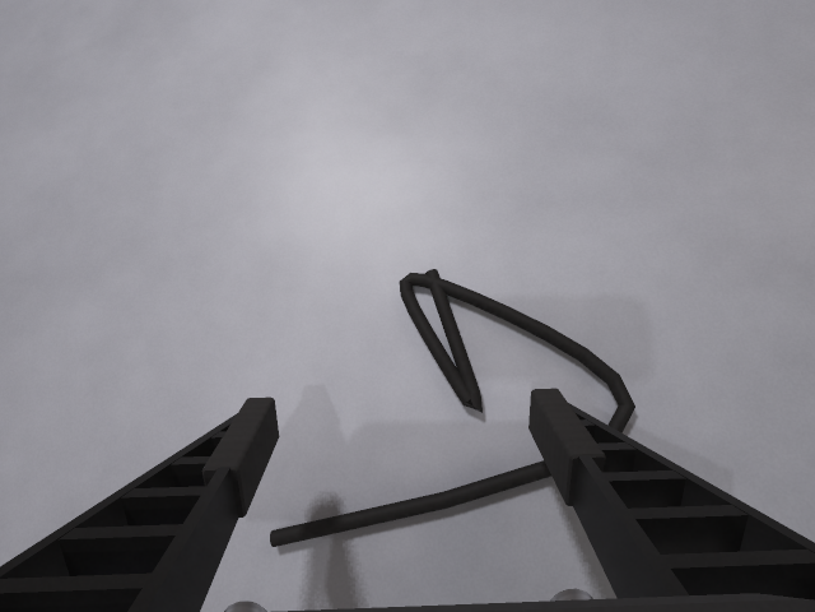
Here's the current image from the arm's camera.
- To have my jaws aim straight at the spot at [303, 147], which way in my camera view: up or down?
- Go up to aim at the spot at [303, 147].
- To have my jaws aim straight at the spot at [54, 443], which way in my camera view: up or down?
- Go down to aim at the spot at [54, 443].
- To have my jaws aim straight at the spot at [159, 263], which way in my camera view: up or down?
- Go up to aim at the spot at [159, 263].
- Compute the distance along the gripper's forward axis from the finger tips to the spot at [54, 443].
- 1.3 inches more.
- What's the camera's distance to the spot at [303, 147]?
- Close to 7.5 inches.
- How far in the gripper's pointing direction does the spot at [159, 263] lie beyond the fingertips?
- 2.8 inches along the approach axis.
